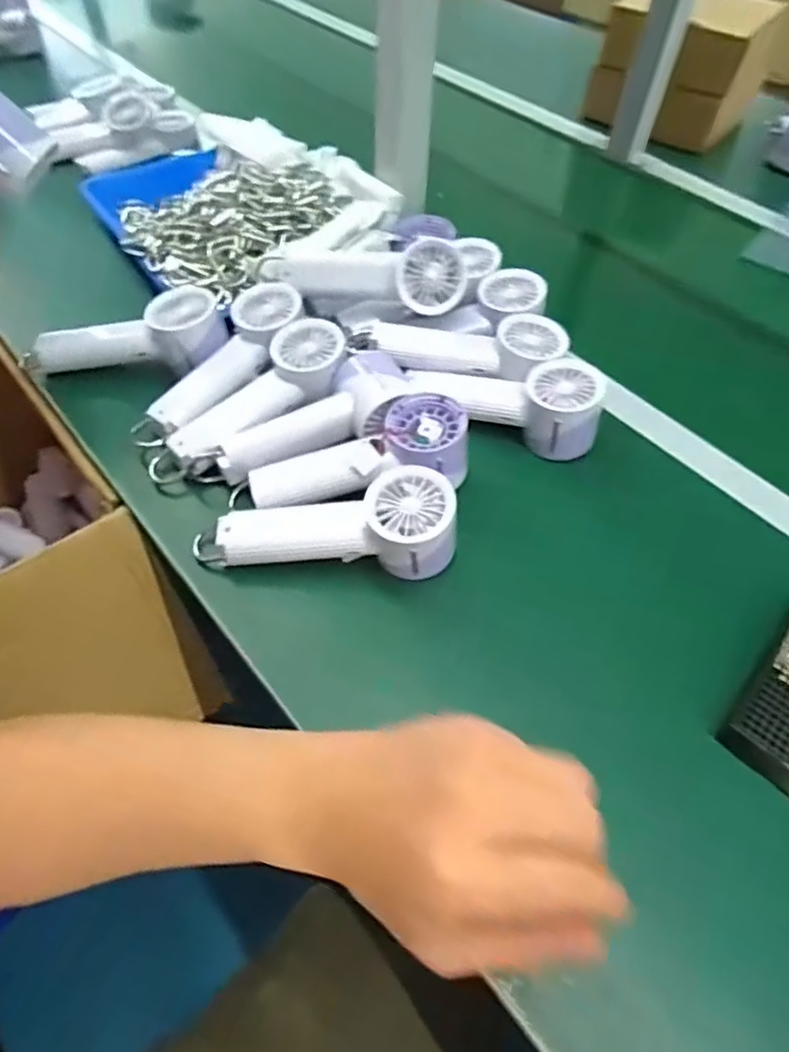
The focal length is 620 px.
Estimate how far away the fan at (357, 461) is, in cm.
48.7
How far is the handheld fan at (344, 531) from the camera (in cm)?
46.4
